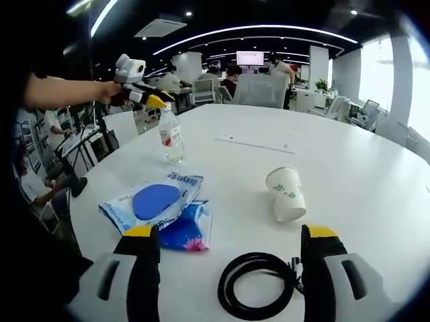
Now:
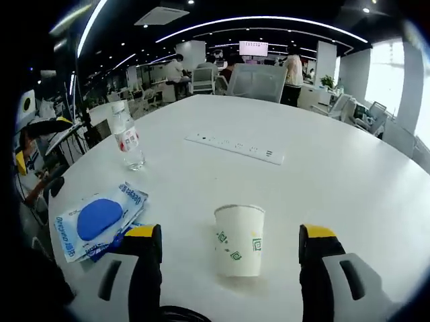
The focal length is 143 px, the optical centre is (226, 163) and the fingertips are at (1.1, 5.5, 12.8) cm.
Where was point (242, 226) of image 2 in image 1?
[290, 178]
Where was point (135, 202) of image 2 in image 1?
[191, 184]
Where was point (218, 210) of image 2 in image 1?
[269, 174]
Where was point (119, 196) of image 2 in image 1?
[172, 182]
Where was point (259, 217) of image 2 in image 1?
[297, 175]
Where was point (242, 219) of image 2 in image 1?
[289, 175]
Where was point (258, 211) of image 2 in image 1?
[296, 173]
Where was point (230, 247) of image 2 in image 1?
[287, 191]
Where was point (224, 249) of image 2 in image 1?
[283, 194]
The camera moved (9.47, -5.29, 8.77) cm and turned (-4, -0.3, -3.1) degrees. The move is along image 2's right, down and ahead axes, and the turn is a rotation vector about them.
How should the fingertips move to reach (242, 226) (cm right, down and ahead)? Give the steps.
Match in image 1: (290, 178)
Lens distortion: small
Without the rotation = (290, 178) rotated by (4, 0.3, 3.1) degrees = (290, 171)
Parallax in y = 171 - 226 = -55 px
Pixels from centre = 171 - 163 = 8 px
Depth = (focal length * move down - pixels from centre * move ahead) / parallax = (143 * (-5.29) - 8 * 8.77) / (-55) = (-756.47 - 70.16) / (-55) = -826.63 / (-55) = 15.0 cm
Right of the camera ~ 1.8 cm
Down from the camera ~ 7.0 cm
Offset = (right, down, depth) - fingertips = (1.8, 7.0, 15.0) - (1.1, 5.5, 12.8) = (0.7, 1.5, 2.2) cm
Between the fingers? no
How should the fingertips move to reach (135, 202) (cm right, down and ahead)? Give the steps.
Match in image 1: (191, 184)
Lens distortion: too large to triangulate
Depth ~ 22.4 cm
Right of the camera ~ -17.4 cm
Down from the camera ~ 7.4 cm
Offset = (right, down, depth) - fingertips = (-17.4, 7.4, 22.4) - (1.1, 5.5, 12.8) = (-18.5, 1.9, 9.6) cm
Between the fingers? no
